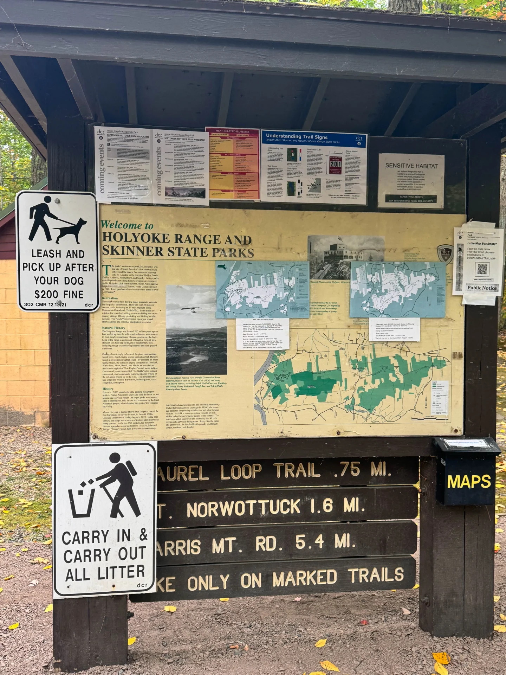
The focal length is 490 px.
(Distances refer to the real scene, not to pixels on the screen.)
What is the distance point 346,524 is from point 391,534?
27cm

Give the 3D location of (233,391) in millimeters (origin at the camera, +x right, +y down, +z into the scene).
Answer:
(-103, 282, 2561)

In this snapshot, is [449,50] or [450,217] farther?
[450,217]

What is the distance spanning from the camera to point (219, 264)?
2.54 meters

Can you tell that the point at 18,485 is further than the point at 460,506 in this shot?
Yes

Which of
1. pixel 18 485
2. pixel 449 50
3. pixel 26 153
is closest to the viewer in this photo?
pixel 449 50

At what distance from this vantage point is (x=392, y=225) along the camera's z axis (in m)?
2.62

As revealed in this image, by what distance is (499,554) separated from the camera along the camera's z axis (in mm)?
3938

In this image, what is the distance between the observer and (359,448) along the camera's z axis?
263 centimetres

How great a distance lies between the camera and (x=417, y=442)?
2.67 meters

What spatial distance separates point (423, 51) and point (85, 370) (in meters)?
2.05

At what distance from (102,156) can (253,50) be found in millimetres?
980

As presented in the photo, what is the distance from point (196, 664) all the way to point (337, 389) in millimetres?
1633

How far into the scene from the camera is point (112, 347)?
8.13 feet

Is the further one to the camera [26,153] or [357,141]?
[26,153]

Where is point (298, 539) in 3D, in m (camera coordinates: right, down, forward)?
(0.26, 1.14, 2.76)

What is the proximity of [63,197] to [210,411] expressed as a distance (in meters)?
1.30

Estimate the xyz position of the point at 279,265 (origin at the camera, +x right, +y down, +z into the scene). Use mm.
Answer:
(142, -379, 2570)

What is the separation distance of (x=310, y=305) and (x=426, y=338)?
2.21 ft

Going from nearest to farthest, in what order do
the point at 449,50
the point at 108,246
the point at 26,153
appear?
the point at 449,50 < the point at 108,246 < the point at 26,153

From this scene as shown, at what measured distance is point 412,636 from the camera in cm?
279

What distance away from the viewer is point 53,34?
174 cm

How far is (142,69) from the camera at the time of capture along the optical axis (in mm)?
2414
